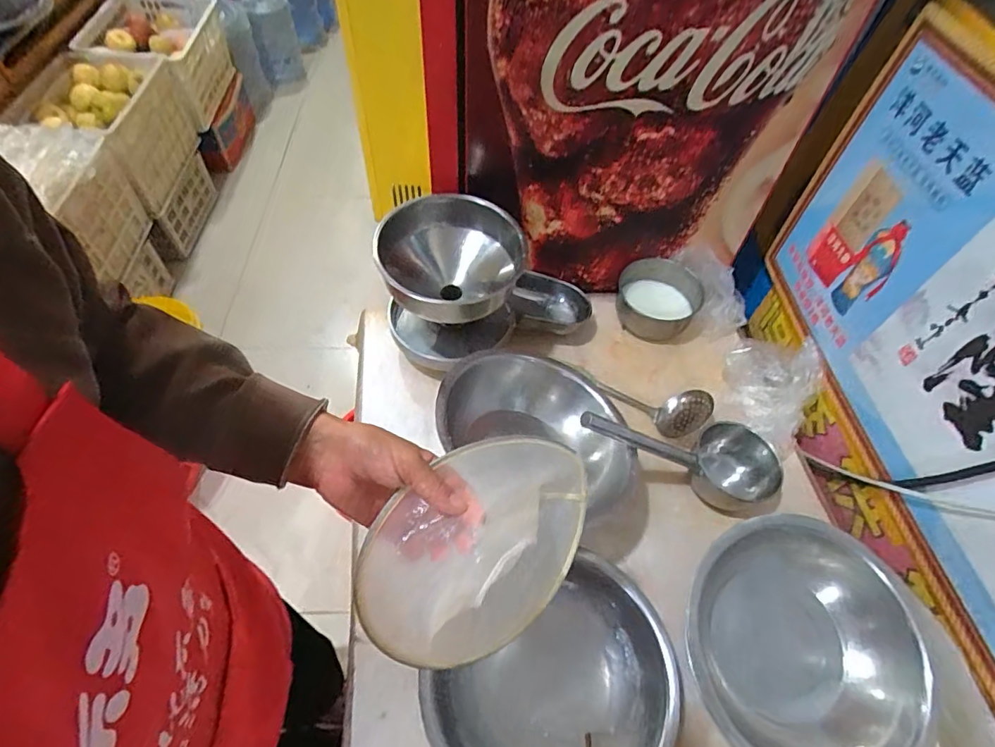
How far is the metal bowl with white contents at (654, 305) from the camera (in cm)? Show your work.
Edge pixels: (615, 301), (704, 301)
True span ≈ 18.5 cm
Span in the image = 704 - 615 = 89 px
Focal length ≈ 520 px
Depth = focal length · true span / span in the image = 520 · 18.5 / 89 = 108.1 cm
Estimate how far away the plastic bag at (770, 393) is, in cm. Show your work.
Edge pixels: (782, 346), (782, 461)
True span ≈ 21.4 cm
Span in the image = 461 - 346 = 115 px
Depth = focal length · true span / span in the image = 520 · 21.4 / 115 = 96.8 cm
